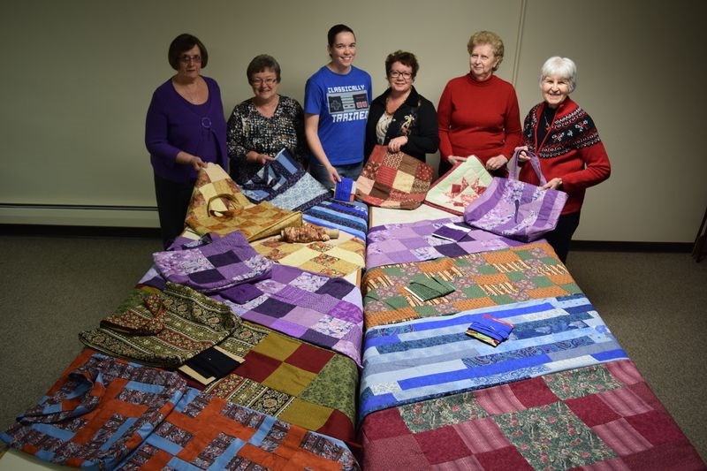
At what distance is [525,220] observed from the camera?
255 centimetres

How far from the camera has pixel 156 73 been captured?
370 centimetres

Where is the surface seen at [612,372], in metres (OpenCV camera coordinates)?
(0.78, 0.41, 1.64)

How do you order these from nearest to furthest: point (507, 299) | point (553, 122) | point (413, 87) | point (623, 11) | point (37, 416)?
1. point (37, 416)
2. point (507, 299)
3. point (553, 122)
4. point (413, 87)
5. point (623, 11)

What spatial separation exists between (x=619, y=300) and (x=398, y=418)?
8.29ft

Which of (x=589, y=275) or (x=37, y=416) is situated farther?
(x=589, y=275)

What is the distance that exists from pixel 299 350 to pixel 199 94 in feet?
5.32

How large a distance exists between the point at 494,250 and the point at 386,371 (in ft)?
3.34

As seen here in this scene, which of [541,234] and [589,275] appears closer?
[541,234]

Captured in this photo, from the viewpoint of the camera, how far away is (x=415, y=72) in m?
2.91

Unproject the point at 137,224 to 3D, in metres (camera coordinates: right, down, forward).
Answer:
(-1.62, -0.09, 4.08)

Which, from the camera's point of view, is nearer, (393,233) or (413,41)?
(393,233)

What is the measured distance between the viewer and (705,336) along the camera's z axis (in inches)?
121

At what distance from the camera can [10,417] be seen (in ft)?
7.77

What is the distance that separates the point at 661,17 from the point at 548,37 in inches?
28.7

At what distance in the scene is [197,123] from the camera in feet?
8.93

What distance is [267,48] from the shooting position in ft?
11.8

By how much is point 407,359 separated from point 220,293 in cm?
75

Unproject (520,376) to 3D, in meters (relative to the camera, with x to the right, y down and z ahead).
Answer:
(0.49, 0.42, 1.61)

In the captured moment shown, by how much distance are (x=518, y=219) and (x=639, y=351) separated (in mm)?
1109

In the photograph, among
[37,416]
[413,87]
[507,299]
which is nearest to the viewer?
[37,416]

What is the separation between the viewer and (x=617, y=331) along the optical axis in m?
3.12

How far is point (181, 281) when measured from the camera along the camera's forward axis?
2012 mm
